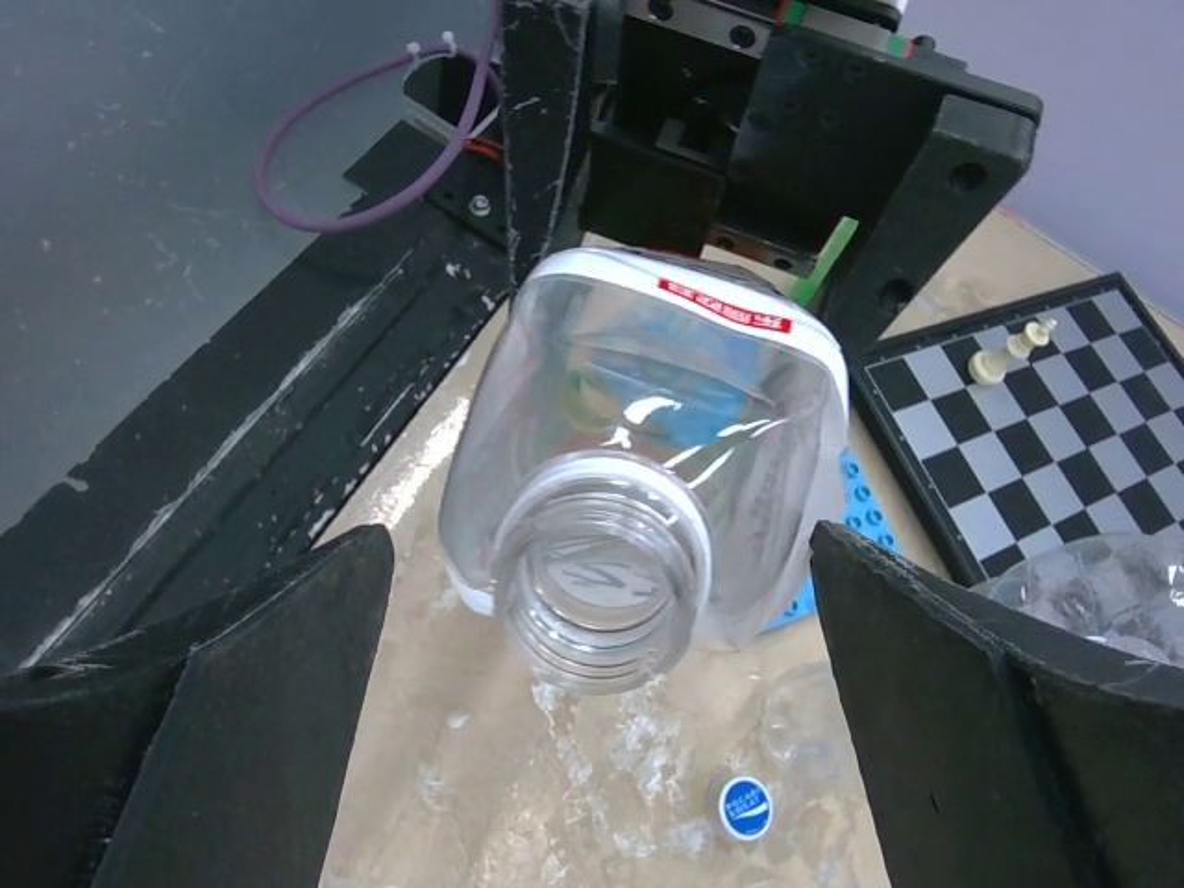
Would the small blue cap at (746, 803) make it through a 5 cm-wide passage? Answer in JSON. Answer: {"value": true}
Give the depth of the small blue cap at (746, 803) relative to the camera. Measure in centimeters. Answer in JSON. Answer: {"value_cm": 35.6}
